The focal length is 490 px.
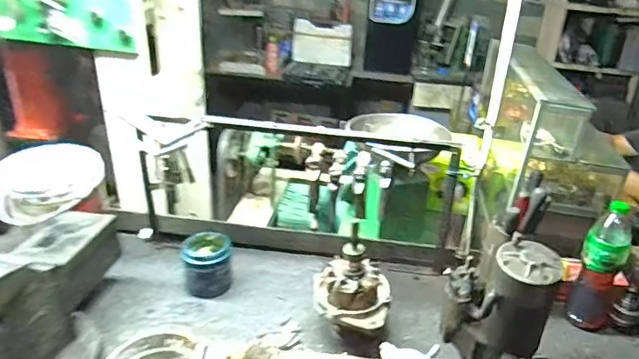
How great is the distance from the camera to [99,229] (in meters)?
0.98

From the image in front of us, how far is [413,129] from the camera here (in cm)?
121.3

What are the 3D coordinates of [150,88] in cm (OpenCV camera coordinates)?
(-38.5, -21.3, 120.0)

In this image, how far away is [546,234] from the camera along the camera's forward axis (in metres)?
1.17

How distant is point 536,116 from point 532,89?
0.09 metres

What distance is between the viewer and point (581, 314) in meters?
0.94

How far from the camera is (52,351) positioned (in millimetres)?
844

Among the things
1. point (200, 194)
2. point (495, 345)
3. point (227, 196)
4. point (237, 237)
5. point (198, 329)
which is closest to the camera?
point (495, 345)

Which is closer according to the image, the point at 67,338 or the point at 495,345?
the point at 495,345

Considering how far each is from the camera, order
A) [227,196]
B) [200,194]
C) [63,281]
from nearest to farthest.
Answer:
[63,281] < [227,196] < [200,194]

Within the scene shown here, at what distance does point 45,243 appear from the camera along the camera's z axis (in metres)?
0.91

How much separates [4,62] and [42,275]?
2.504ft

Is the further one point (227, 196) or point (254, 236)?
point (227, 196)

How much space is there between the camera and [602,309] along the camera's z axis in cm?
92.2

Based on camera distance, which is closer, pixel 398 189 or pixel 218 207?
pixel 398 189

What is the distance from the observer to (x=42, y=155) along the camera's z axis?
1.09 meters

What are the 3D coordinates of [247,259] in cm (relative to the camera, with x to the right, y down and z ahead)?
(-15.7, 18.4, 114.6)

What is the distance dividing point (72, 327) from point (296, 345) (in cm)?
38.8

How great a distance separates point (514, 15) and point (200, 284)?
2.560ft

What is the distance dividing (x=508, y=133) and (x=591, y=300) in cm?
49.0

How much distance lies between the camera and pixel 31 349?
0.79 metres

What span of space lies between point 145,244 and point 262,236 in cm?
25.9

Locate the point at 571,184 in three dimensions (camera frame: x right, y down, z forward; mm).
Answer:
(623, 13, 1133)
